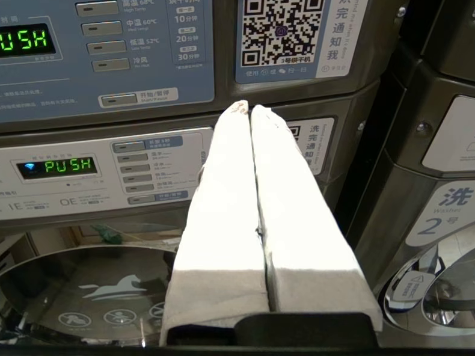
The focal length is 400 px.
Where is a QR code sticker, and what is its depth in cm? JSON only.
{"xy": [281, 15], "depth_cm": 30.4}
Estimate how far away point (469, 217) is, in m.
0.541
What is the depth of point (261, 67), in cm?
33.6
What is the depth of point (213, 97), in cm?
34.3
